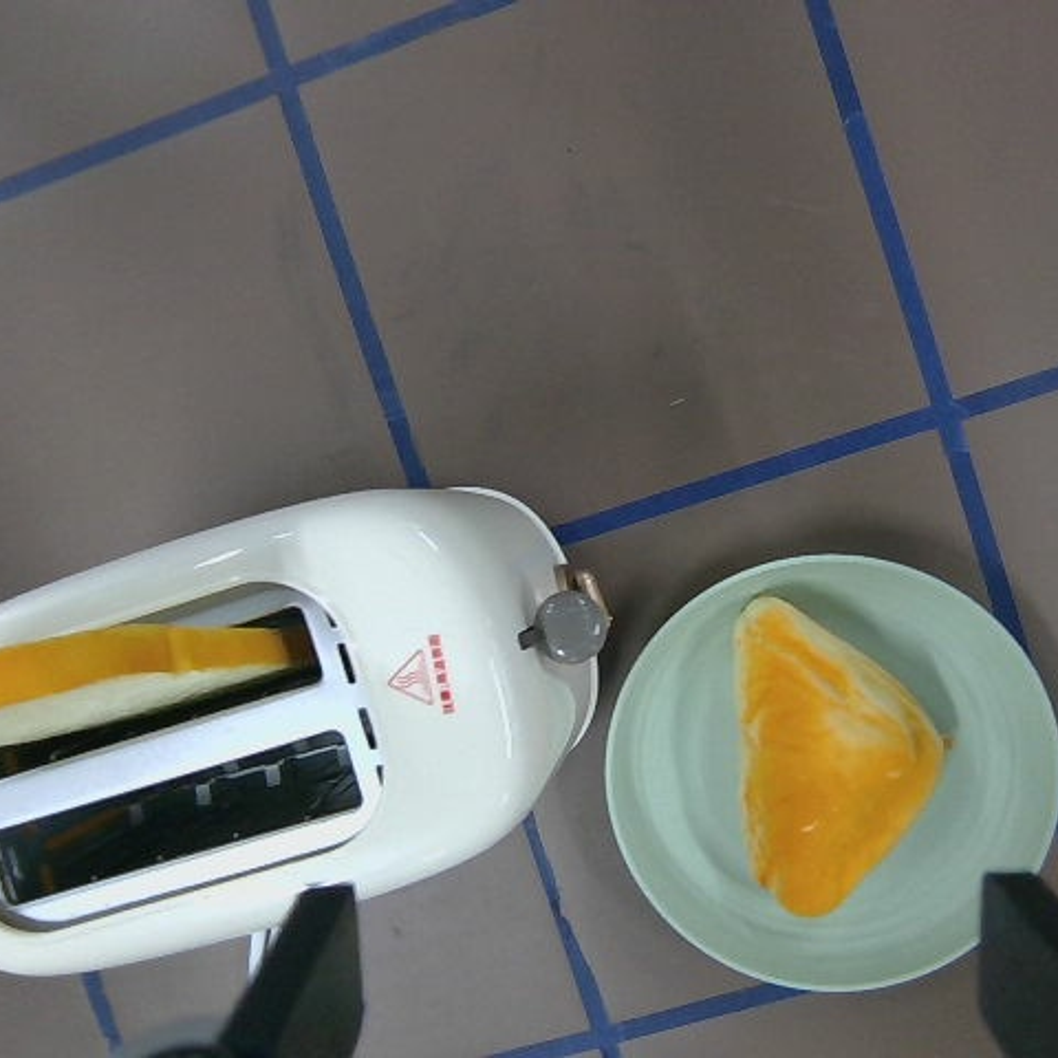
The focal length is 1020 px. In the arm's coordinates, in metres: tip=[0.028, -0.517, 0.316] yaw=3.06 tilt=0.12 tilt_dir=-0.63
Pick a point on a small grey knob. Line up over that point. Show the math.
Small grey knob: at (569, 622)
Going straight down, the gripper lands at: (682, 635)
Offset right in the image ≈ -0.036 m
Offset up in the image ≈ 0.022 m
Image right, in the arm's axes = (cos(yaw), sin(yaw)) = (cos(3.06), sin(3.06)) = (-0.997, 0.082)
Image up, in the arm's axes = (-sin(yaw), cos(yaw)) = (-0.082, -0.997)
Move = offset right × image right + offset up × image up = -0.036 × (-0.997, 0.082) + 0.022 × (-0.082, -0.997) = (0.034, -0.025) m
Goal = tip + move = (0.028, -0.517) + (0.034, -0.025) = (0.062, -0.542) m
Length of the move = √(0.034² + (-0.025)²) = 0.042 m
Lined up before the move (within 0.02 m)? 0.042 ≥ 0.02, so no
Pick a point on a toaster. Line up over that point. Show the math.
Toaster: at (164, 832)
Going straight down, the gripper lands at: (682, 635)
Offset right in the image ≈ -0.182 m
Offset up in the image ≈ -0.053 m
Image right, in the arm's axes = (cos(yaw), sin(yaw)) = (cos(3.06), sin(3.06)) = (-0.997, 0.082)
Image up, in the arm's axes = (-sin(yaw), cos(yaw)) = (-0.082, -0.997)
Move = offset right × image right + offset up × image up = -0.182 × (-0.997, 0.082) + (-0.053) × (-0.082, -0.997) = (0.186, 0.038) m
Goal = tip + move = (0.028, -0.517) + (0.186, 0.038) = (0.214, -0.479) m
Length of the move = √(0.186² + 0.038²) = 0.190 m
Lined up before the move (within 0.02 m)? 0.190 ≥ 0.02, so no
